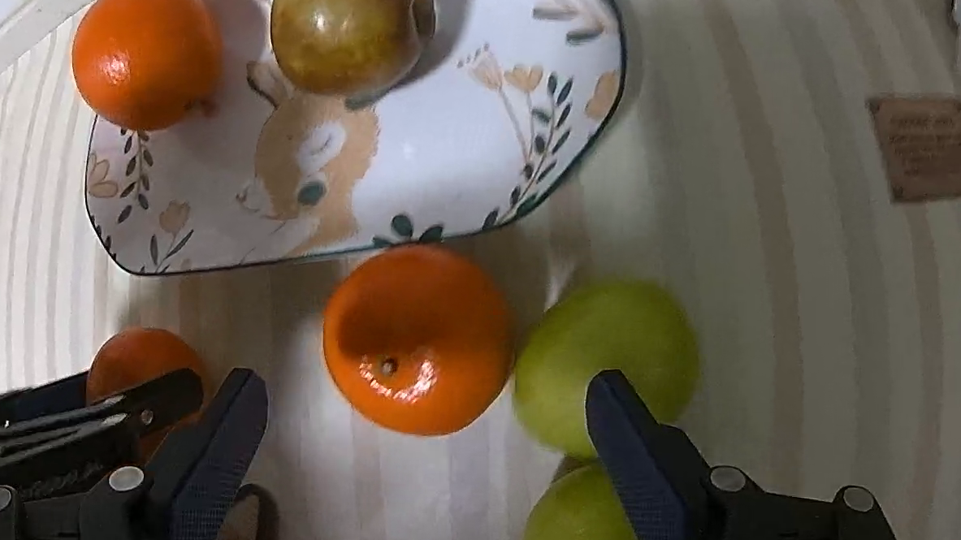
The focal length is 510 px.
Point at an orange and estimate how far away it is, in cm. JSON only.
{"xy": [417, 323], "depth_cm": 14.7}
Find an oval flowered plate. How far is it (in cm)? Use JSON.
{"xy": [276, 173], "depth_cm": 22.5}
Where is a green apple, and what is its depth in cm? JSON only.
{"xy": [633, 327], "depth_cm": 13.1}
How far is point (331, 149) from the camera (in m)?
0.22
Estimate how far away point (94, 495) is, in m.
0.06
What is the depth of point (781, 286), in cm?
15.7
